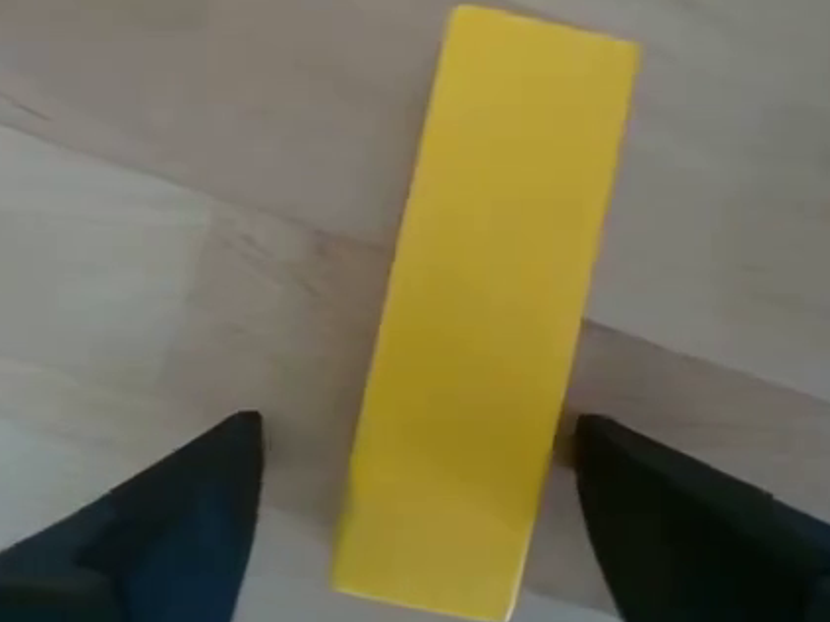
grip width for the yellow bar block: 3 cm
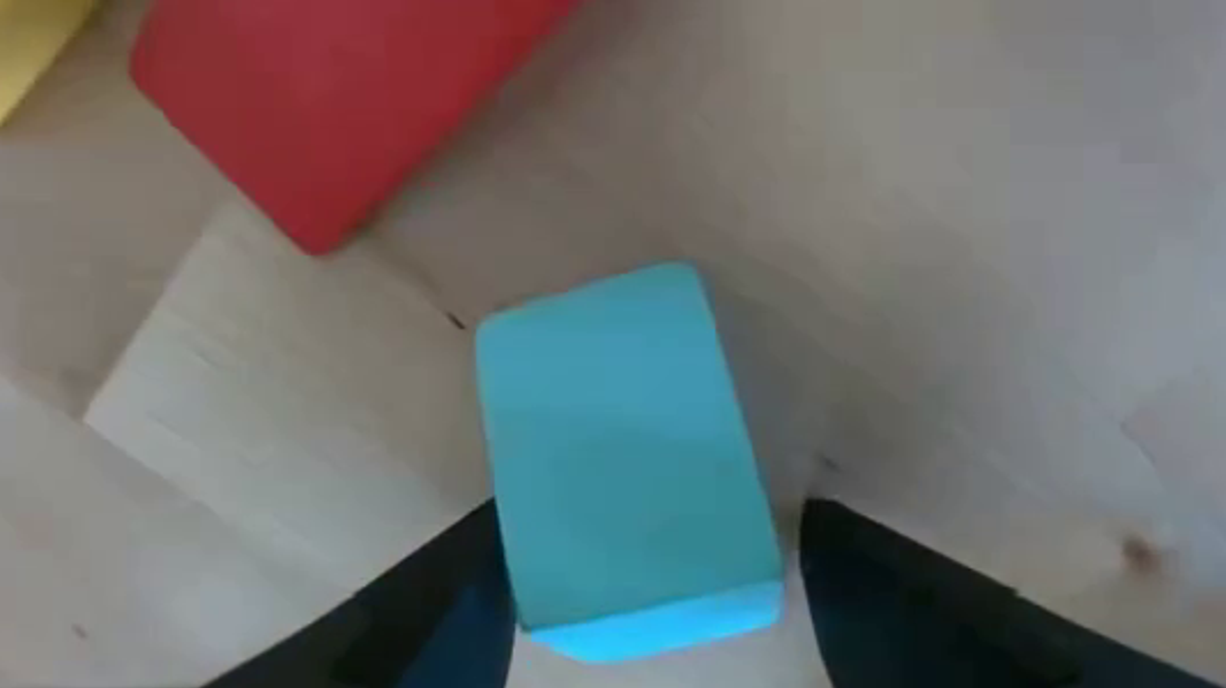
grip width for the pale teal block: 3 cm
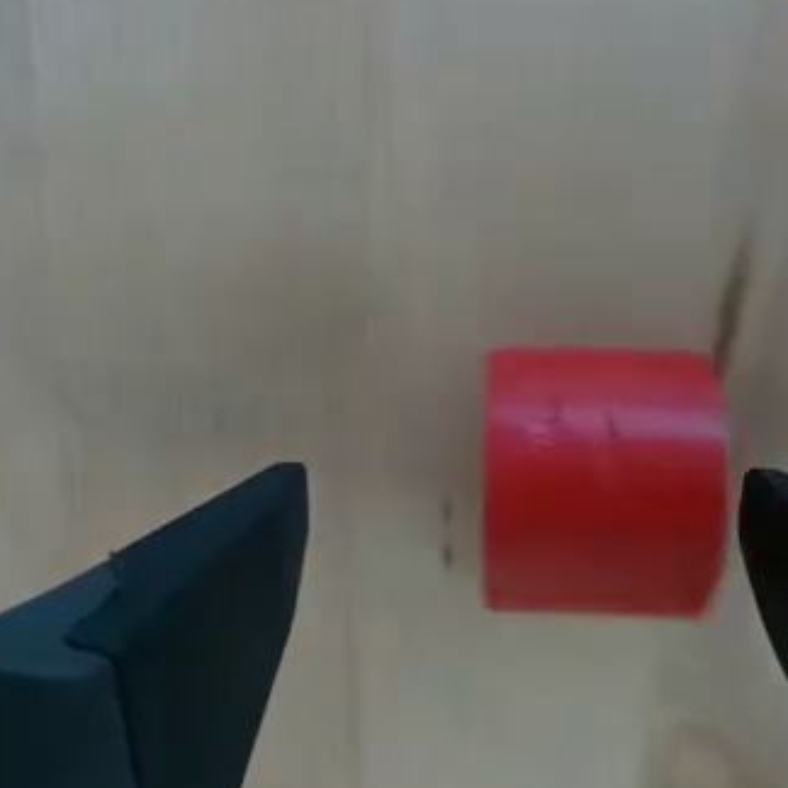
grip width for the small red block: 3 cm
